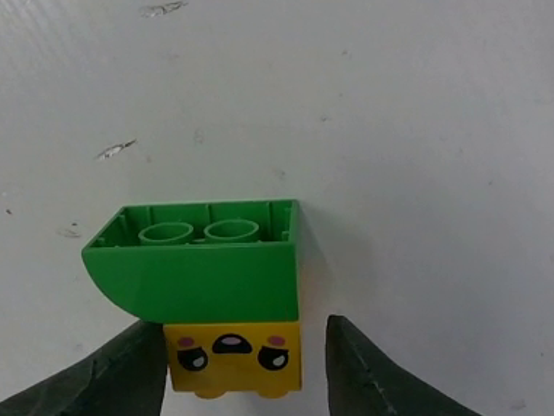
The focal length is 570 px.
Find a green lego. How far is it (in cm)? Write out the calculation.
Pixel: (181, 262)
Opposite edges: (86, 266), (296, 259)
Apparent size = sqrt((296 - 86)**2 + (266 - 259)**2) = 210 px
Actual size ~ 4.6 cm
Depth = focal length * actual size / apparent size = 570 * 4.6 / 210 = 12.5 cm
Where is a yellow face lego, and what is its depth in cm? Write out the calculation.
Pixel: (255, 357)
Opposite edges: (170, 362), (300, 359)
Apparent size = sqrt((300 - 170)**2 + (362 - 359)**2) = 130 px
Actual size ~ 3.1 cm
Depth = focal length * actual size / apparent size = 570 * 3.1 / 130 = 13.6 cm
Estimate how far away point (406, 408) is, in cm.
8.6
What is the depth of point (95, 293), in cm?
16.5
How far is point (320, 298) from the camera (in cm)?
16.0
